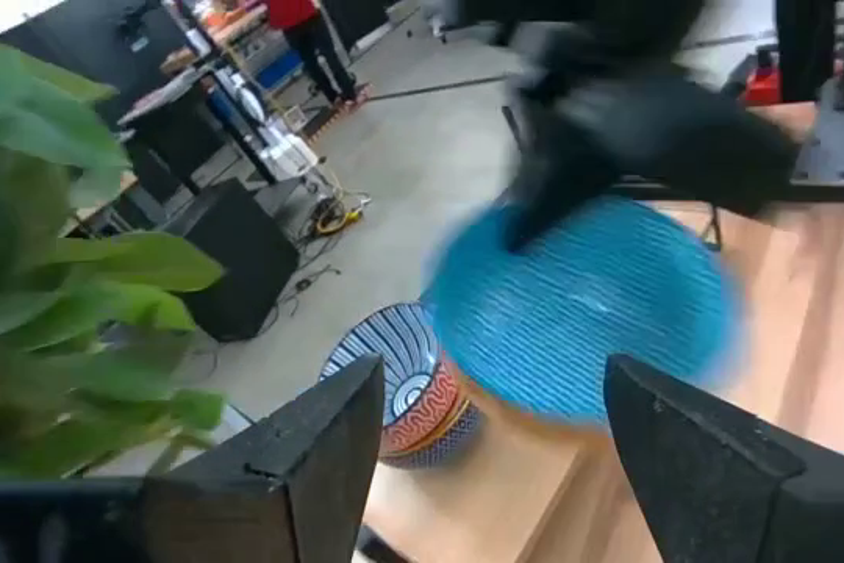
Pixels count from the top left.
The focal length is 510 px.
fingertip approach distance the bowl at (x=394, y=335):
11.6in
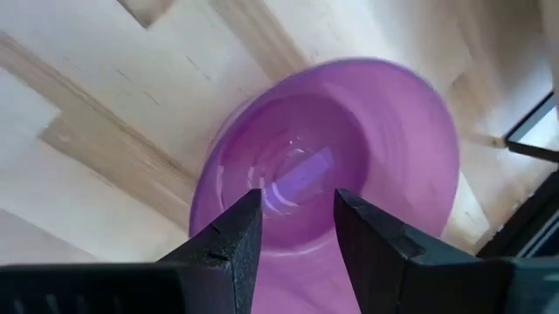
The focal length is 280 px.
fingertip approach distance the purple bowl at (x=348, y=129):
2.4in
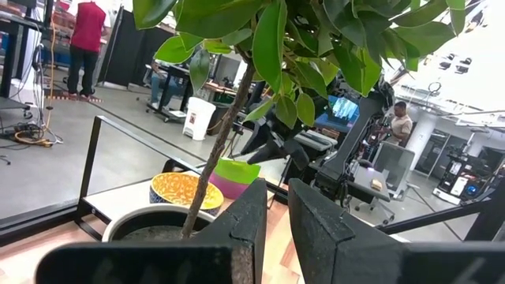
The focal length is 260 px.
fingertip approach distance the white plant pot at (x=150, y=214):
5.6in
